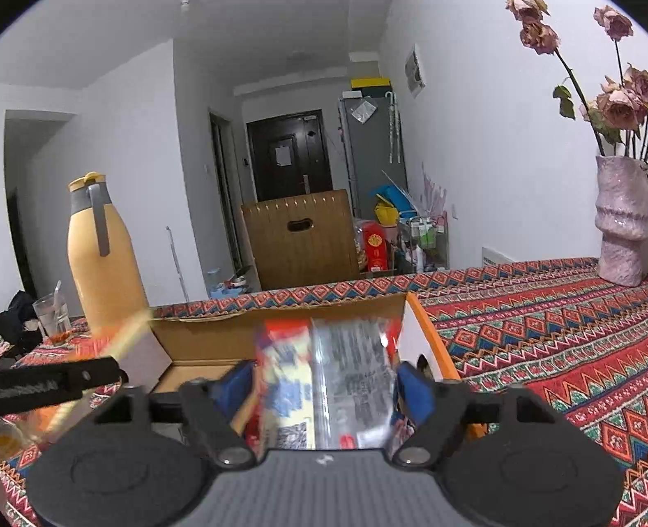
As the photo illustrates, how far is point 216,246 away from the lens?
306.1 cm

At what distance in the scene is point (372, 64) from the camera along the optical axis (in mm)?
3057

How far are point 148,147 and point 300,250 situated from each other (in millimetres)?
2254

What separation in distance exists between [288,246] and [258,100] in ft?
13.55

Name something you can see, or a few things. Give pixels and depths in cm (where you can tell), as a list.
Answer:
- woven patterned cloth [550, 326]: 30.6 cm
- vase [621, 219]
- red packet [325, 375]

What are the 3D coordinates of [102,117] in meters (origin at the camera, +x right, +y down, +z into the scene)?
(-2.239, -1.563, 2.255)

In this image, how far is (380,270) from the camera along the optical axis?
1823 mm

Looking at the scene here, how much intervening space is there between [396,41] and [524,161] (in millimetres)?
1987

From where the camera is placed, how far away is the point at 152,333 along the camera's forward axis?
0.34 metres

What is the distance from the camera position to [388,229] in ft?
8.05

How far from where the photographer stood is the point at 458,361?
0.938 feet

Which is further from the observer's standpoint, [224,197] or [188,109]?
[224,197]

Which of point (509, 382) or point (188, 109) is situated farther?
point (188, 109)

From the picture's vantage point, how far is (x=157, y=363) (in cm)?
32.6

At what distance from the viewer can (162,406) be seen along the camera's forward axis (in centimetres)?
7.5

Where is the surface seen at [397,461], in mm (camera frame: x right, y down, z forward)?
(15, 40, 52)

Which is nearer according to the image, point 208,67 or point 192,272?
point 192,272

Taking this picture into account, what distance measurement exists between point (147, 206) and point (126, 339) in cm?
270.3
